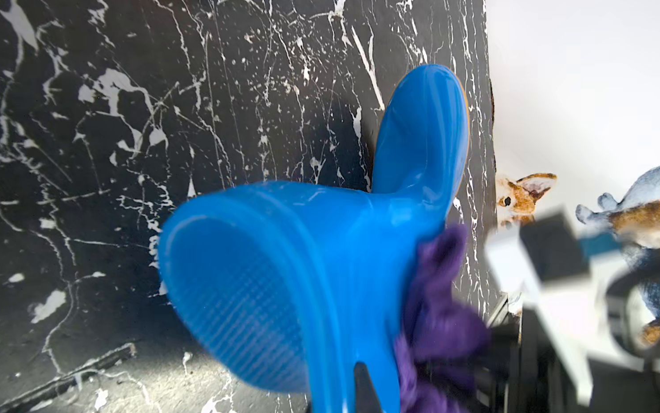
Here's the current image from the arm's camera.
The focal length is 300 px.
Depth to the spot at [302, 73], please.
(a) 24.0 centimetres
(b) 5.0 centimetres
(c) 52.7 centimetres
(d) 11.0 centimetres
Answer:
(a) 24.0 centimetres
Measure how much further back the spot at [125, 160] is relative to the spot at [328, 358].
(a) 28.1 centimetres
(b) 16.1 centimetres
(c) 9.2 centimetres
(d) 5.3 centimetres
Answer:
(c) 9.2 centimetres
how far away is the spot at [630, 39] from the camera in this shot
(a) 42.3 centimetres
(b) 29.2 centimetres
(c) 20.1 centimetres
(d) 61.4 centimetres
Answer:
(a) 42.3 centimetres
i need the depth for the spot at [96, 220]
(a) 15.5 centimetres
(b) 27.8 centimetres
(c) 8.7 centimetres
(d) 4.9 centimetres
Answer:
(a) 15.5 centimetres
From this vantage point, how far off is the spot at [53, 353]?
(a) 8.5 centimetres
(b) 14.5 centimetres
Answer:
(b) 14.5 centimetres
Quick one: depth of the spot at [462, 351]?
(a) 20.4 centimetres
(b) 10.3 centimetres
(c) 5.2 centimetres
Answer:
(a) 20.4 centimetres
